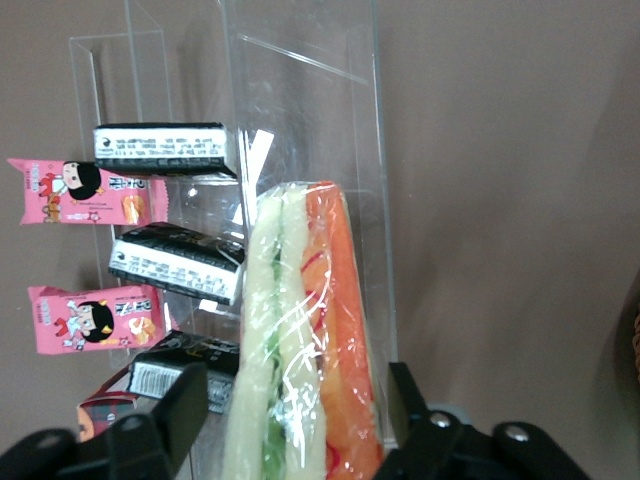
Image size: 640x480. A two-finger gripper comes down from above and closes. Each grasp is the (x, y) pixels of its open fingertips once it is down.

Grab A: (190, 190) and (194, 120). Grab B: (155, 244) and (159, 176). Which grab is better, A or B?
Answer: A

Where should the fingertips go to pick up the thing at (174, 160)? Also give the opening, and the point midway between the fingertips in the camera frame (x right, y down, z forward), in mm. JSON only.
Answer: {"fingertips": [[181, 112], [183, 195]], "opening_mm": 52, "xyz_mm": [-88, -54, 240]}

